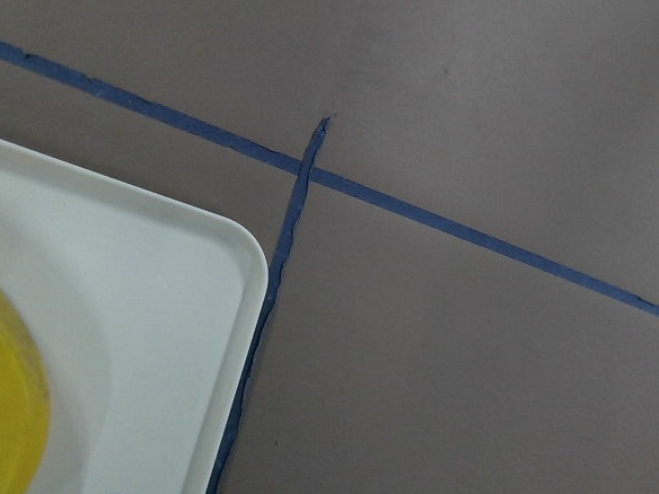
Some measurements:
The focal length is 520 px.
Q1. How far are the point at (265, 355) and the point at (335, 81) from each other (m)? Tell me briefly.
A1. 0.184 m or so.

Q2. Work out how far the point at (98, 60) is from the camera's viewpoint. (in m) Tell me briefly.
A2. 0.301 m from the camera.

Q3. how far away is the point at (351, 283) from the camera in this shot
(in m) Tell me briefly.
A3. Close to 0.335 m.

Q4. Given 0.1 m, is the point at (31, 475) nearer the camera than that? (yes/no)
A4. no

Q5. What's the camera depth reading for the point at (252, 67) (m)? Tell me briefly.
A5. I'd estimate 0.332 m.

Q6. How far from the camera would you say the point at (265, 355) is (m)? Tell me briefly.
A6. It's 0.310 m away.

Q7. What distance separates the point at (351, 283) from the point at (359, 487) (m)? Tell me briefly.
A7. I get 0.125 m.

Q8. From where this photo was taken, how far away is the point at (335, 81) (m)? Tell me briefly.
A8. The camera is 0.350 m from the point at (335, 81).

